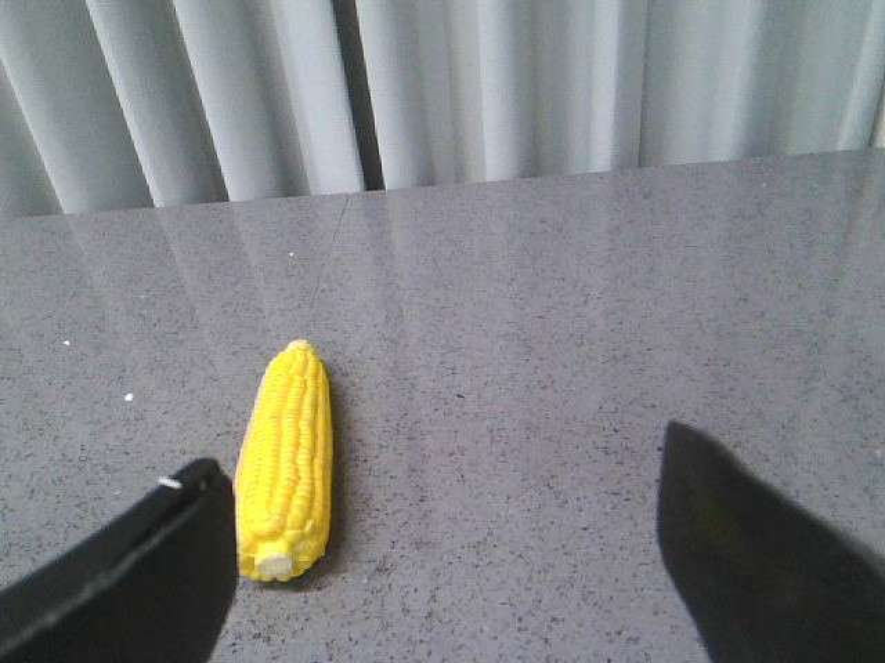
find the forward offset of the corn from the fingertips along the tool axis
Measure in metres. A rough figure will do.
0.19 m
Give the lateral move that would center the gripper on the corn. Measure in metres. A rough figure will do.
0.08 m to the left
